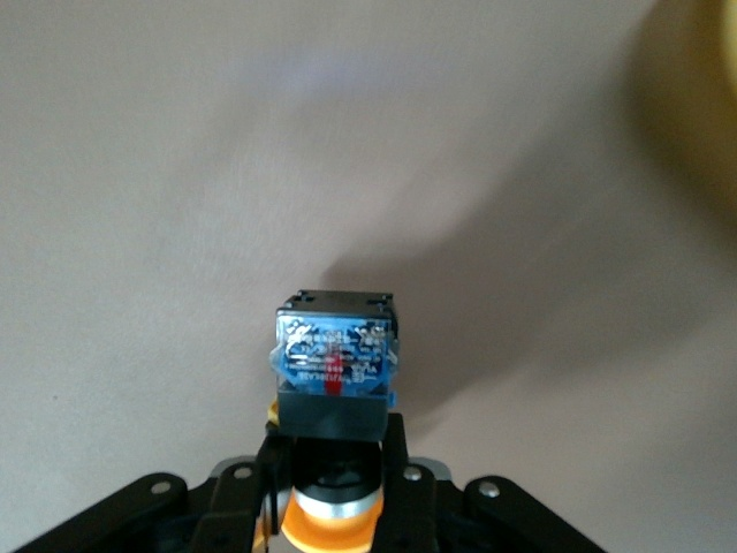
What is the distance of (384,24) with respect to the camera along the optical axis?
14.1 centimetres

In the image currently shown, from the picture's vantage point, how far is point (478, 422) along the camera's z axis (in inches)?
7.13

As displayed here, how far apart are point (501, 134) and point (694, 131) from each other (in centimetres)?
6.1

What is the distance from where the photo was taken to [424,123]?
14.9 cm

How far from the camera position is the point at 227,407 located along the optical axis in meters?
0.187

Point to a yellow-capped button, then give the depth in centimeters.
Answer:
(334, 531), 13.3 centimeters

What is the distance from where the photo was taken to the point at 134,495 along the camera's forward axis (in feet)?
0.347

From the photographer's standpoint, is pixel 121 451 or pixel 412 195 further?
pixel 121 451

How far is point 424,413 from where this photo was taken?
0.596 feet

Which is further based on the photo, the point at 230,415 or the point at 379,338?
the point at 230,415

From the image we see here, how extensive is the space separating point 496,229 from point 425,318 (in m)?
0.042

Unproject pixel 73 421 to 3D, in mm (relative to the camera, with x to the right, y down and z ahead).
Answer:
(-132, 63, 195)

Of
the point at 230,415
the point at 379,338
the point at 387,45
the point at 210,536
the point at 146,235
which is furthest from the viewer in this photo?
the point at 230,415

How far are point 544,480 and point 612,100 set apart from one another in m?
0.150

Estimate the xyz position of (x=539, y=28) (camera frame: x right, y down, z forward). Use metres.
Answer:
(0.053, -0.078, 0.138)

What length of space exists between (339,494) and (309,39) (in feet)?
0.464

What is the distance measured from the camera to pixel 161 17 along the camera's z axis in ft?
0.477

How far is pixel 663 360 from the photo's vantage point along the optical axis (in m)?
0.168
